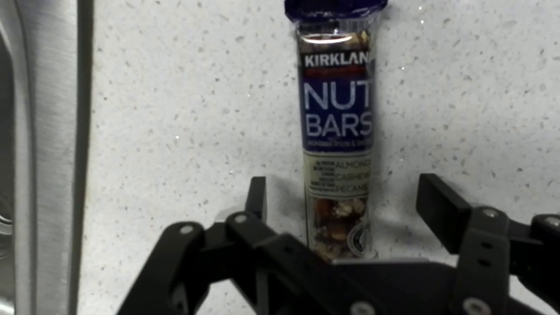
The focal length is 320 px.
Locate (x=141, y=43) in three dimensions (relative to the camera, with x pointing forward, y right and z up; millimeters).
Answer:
(163, -73, 57)

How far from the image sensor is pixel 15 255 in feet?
0.74

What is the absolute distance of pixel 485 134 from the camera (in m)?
0.15

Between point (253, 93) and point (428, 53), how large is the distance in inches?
3.33

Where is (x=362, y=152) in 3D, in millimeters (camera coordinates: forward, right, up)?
(148, 37, 1)

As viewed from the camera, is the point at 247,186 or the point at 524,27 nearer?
the point at 524,27

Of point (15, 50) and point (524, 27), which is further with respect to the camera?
point (15, 50)

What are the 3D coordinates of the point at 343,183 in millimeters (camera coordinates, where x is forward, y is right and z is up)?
(153, 29, -14)

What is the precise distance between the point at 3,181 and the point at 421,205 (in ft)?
0.84

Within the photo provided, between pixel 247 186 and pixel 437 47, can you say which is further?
pixel 247 186

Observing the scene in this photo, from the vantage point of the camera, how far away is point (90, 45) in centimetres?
16.7

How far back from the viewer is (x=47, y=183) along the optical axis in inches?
7.67

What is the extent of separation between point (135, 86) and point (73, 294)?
159 mm

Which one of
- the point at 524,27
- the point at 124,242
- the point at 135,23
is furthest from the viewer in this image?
the point at 124,242

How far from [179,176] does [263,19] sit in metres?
0.10

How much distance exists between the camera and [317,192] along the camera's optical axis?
0.16 meters

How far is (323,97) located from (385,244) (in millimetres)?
95

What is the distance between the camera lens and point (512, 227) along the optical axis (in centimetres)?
11.2

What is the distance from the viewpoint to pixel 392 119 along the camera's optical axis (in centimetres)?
15.8

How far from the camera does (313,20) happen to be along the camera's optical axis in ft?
0.44

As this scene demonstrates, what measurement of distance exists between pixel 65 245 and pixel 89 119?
0.292 feet

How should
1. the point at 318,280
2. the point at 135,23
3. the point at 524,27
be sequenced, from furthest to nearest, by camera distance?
the point at 135,23 → the point at 524,27 → the point at 318,280

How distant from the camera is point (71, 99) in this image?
17.6 cm
